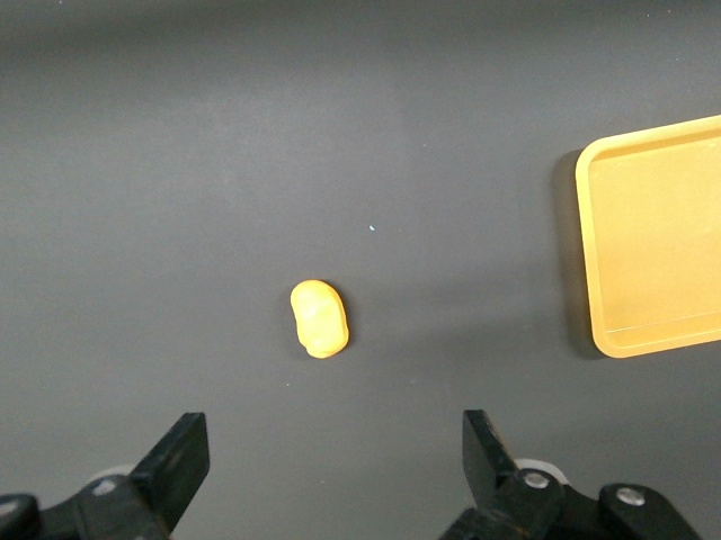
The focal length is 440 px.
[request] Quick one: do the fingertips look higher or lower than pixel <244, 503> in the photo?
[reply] higher
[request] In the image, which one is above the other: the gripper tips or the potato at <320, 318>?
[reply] the potato at <320, 318>
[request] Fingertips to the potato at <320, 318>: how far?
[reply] 13.1 inches
